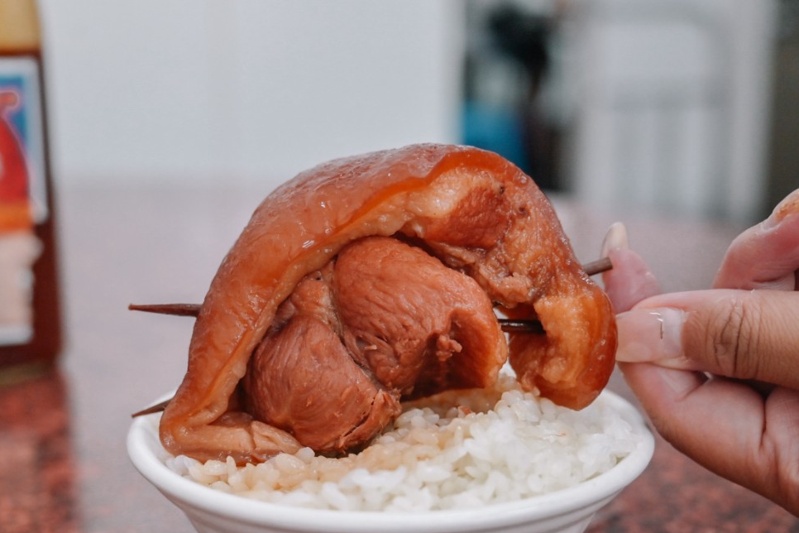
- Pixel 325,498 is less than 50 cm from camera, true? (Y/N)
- Y
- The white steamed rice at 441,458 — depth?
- 33.0 cm
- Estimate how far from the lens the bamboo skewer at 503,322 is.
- 35.1 cm
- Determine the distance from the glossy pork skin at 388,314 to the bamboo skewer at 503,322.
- 3.2 cm
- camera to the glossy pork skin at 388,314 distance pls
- 33.3 cm
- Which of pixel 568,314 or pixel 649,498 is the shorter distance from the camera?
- pixel 568,314
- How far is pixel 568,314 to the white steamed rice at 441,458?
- 4.5 cm
